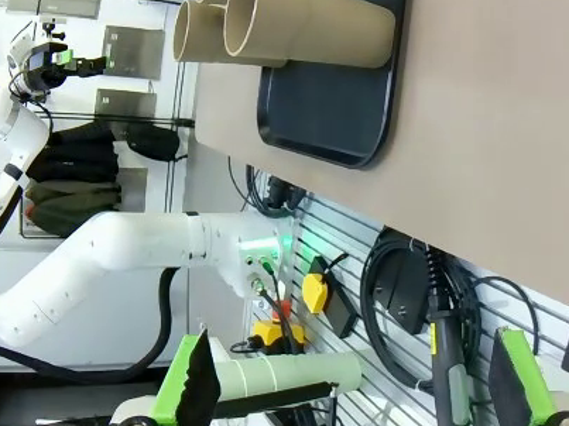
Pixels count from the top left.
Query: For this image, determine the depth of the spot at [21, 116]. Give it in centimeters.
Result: Approx. 95.5 cm.
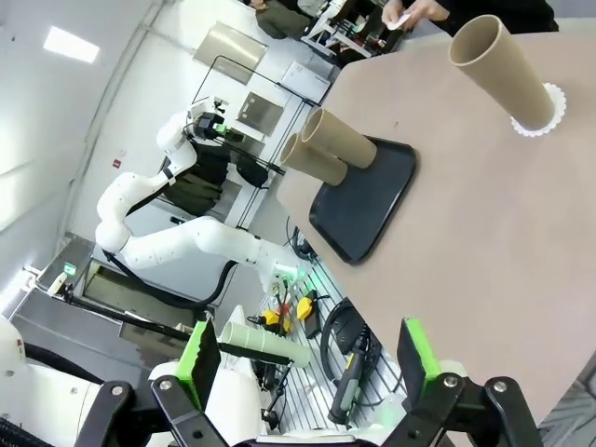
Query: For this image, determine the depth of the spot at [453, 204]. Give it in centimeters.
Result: Approx. 48.2 cm.
